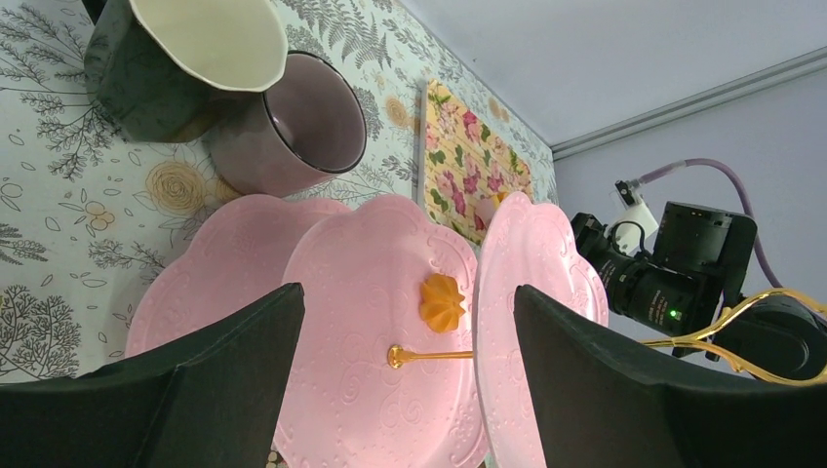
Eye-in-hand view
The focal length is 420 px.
Operator: Is a leftward move in the image the correct choice for getting from the flower-shaped orange sweet at (440, 309) to the mauve mug at (268, 148)?
Robot: yes
Operator: Suppose a detector swapped the horizontal pixel positions of the flower-shaped orange sweet at (440, 309) and the mauve mug at (268, 148), with x growing rightward. Would the x-value it gives the flower-shaped orange sweet at (440, 309) be too large or too small?
Robot: too small
Operator: Using top-left origin pixel coordinates, which of the flower-shaped orange sweet at (440, 309) or the mauve mug at (268, 148) has the maximum vertical coordinate?
Robot: the flower-shaped orange sweet
